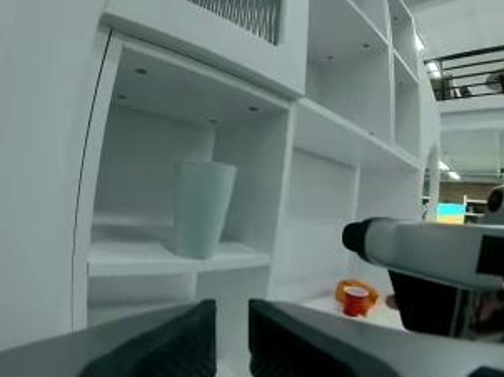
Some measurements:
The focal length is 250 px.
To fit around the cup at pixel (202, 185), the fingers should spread 66 mm.
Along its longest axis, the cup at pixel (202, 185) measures 118 mm.
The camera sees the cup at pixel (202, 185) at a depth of 293 mm.
